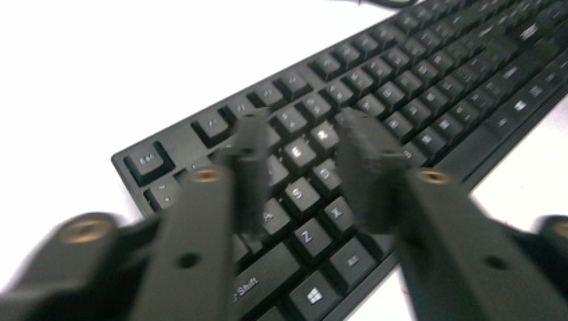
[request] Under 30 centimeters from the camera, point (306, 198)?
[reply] Yes
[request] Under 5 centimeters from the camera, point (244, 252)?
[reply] No
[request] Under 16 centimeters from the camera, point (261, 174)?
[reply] Yes
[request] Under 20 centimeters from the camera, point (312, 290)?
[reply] Yes
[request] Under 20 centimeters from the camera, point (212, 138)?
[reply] Yes
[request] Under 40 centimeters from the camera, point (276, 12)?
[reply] Yes
